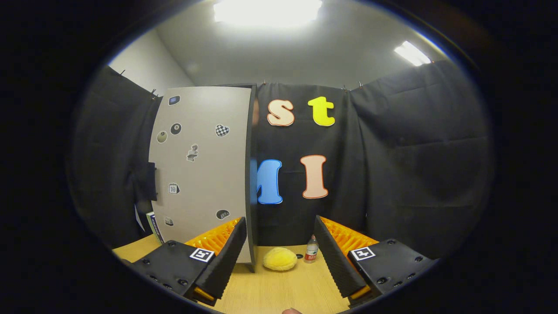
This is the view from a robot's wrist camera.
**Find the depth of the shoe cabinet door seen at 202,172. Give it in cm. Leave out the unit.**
32

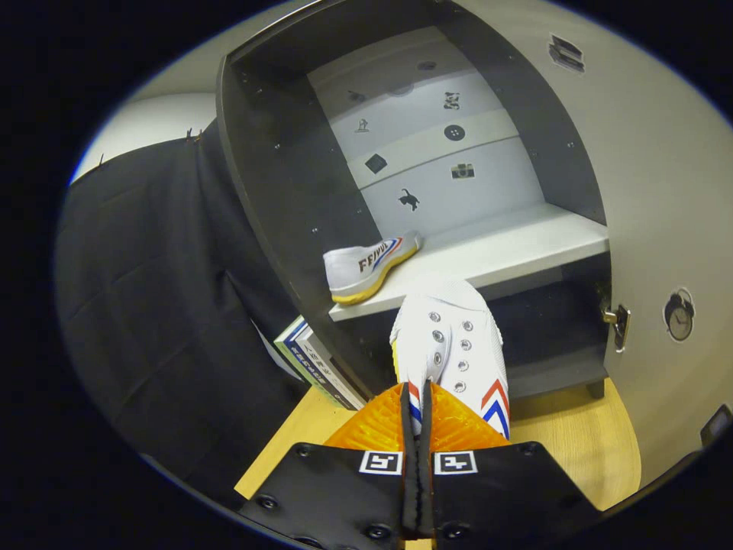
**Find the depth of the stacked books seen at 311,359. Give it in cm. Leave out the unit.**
40

